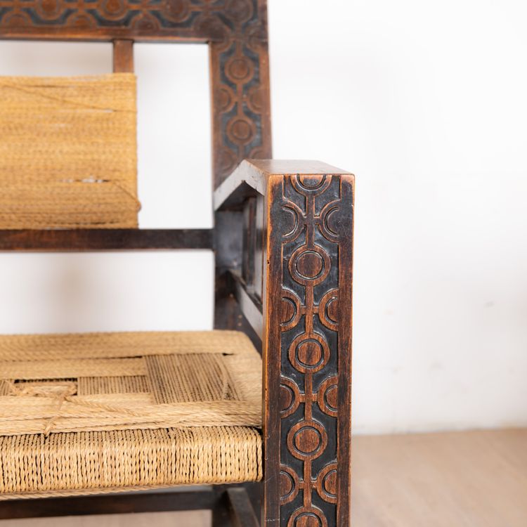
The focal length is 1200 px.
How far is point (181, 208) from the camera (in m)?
2.151
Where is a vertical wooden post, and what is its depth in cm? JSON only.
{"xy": [123, 56], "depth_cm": 166.7}
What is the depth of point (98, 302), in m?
2.184
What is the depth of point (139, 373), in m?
1.407
